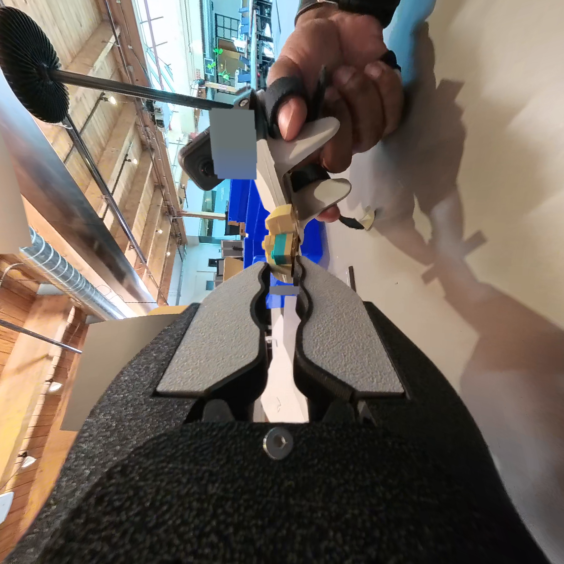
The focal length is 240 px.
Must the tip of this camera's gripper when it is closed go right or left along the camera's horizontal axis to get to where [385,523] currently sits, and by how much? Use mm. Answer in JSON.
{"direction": "right", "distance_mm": 18}

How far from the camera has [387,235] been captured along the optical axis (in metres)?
0.206

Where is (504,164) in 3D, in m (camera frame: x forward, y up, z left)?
(0.118, 0.059, -0.111)

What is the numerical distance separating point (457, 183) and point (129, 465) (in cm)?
19.2

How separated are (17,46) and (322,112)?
168.5cm

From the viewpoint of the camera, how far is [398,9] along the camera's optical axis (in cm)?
20.6

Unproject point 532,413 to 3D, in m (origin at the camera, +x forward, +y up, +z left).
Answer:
(0.103, -0.057, -0.109)

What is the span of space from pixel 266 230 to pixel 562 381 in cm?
56.1

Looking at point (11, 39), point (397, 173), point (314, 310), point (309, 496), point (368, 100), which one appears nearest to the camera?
point (309, 496)

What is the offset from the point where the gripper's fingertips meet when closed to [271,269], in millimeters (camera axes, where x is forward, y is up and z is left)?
(-7, -4, 5)

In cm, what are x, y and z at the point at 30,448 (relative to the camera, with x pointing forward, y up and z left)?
(304.7, -213.9, 324.0)

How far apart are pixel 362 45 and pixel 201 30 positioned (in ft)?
23.037

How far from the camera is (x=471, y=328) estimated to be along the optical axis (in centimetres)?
13.1

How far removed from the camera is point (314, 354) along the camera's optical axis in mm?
72

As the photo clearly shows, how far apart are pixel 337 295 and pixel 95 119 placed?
590.5cm

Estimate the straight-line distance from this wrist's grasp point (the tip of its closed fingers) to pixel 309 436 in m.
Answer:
0.103

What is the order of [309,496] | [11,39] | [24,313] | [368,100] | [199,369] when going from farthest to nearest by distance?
1. [24,313]
2. [11,39]
3. [368,100]
4. [199,369]
5. [309,496]

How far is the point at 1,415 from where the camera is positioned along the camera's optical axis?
250.7 centimetres

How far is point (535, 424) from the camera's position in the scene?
0.333 ft

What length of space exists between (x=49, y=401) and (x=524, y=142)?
4.970 meters

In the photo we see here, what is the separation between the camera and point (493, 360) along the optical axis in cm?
11.9

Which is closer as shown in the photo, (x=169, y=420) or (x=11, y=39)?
(x=169, y=420)

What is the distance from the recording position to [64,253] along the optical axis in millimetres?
2832

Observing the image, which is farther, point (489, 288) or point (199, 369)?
point (489, 288)

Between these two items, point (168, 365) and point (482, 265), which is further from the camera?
point (482, 265)

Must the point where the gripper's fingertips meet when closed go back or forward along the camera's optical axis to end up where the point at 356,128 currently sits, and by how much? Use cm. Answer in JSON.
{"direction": "forward", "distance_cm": 3.1}

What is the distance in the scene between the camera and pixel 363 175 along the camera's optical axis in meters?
0.250
